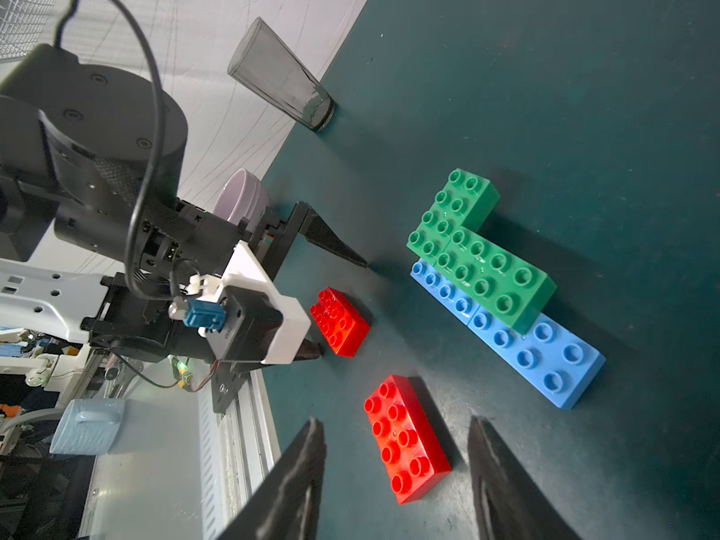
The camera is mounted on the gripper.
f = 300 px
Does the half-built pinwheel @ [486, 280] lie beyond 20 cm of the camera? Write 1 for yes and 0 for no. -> 0
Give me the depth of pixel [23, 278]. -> 33 cm.
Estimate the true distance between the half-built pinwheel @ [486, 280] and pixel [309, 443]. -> approx 12 cm
